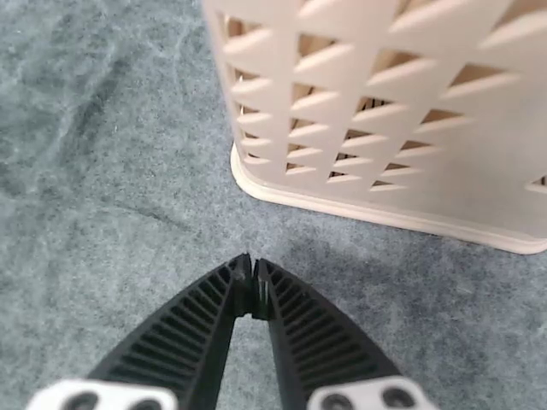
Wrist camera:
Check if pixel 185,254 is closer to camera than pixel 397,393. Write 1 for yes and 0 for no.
0
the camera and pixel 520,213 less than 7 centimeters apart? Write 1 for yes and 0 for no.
0
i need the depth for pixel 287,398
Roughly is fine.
About 8 centimeters.
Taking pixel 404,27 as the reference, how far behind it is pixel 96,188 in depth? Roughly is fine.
10 centimeters.
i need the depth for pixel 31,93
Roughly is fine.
It's 18 centimeters away.
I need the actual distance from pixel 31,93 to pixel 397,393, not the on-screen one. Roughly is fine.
Looks like 19 centimeters.
